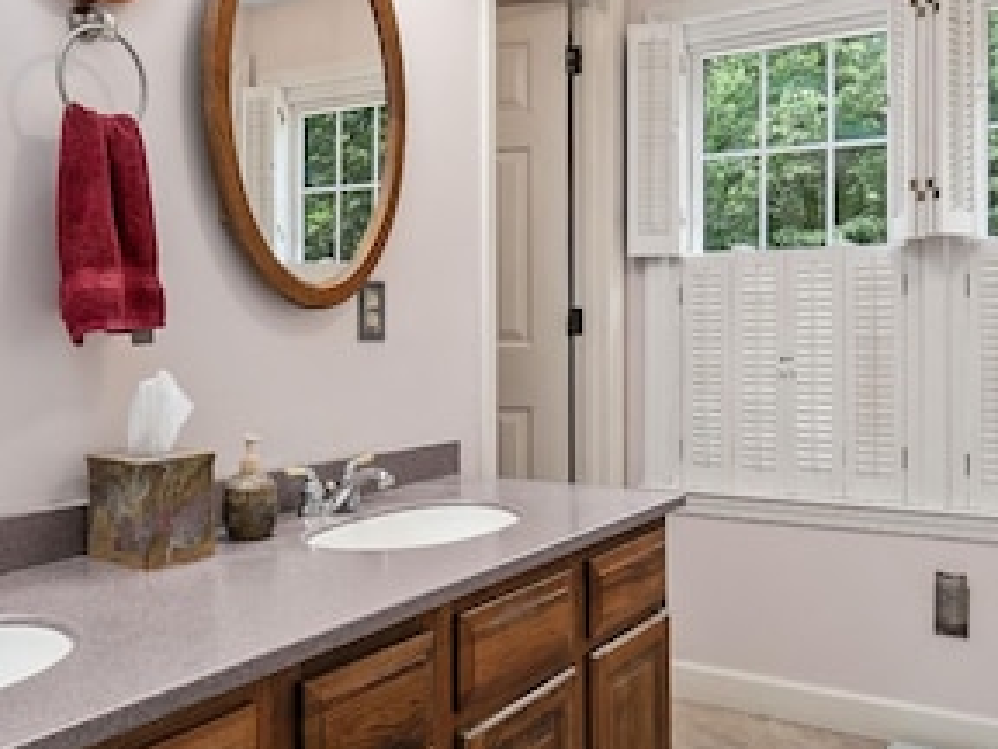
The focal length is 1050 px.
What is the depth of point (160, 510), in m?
1.580
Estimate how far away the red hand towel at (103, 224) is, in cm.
158.0
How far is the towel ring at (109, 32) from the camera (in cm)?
166.1
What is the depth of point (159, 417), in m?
1.645
